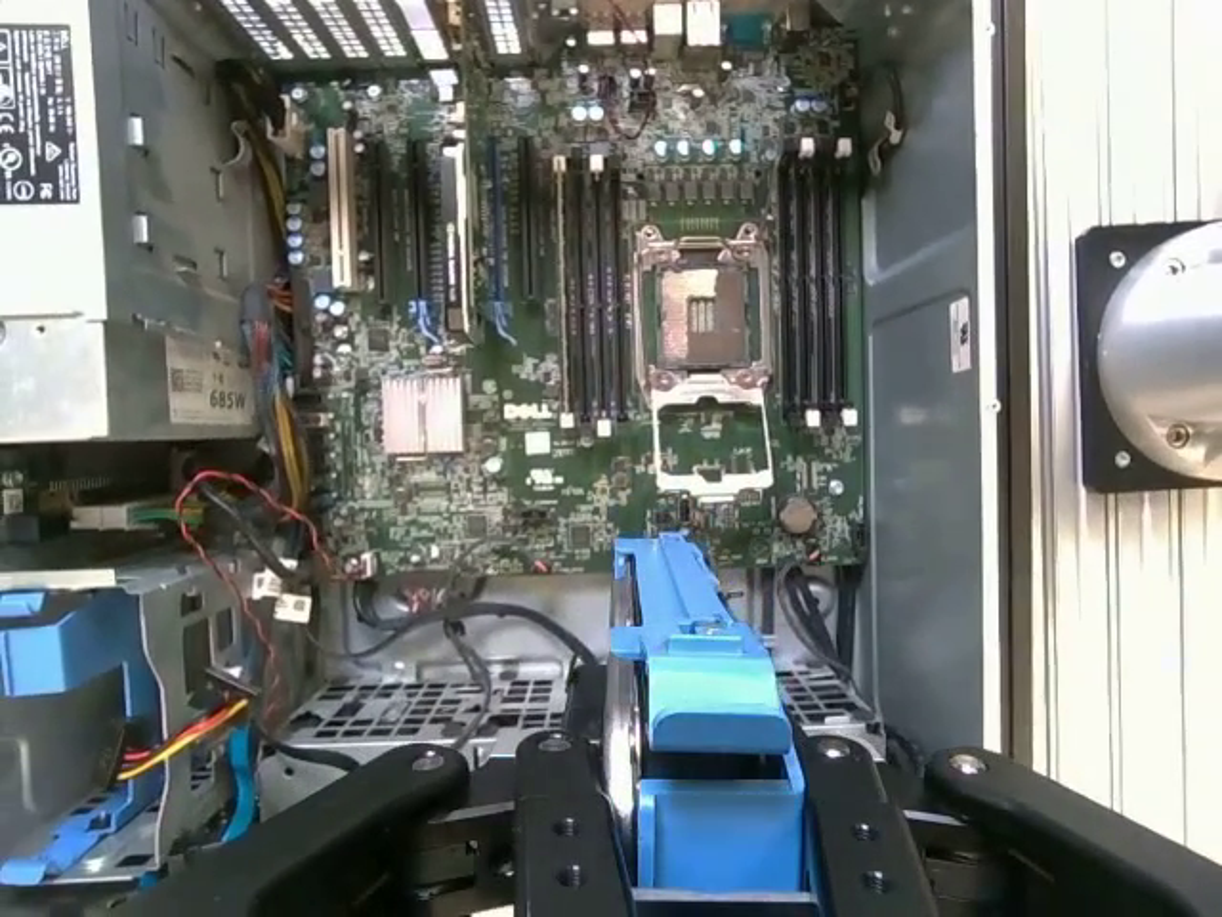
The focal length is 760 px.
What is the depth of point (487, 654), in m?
0.456
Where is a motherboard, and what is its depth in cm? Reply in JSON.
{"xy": [575, 266], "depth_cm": 43.3}
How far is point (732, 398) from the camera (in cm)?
43.5
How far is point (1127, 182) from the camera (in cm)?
47.1
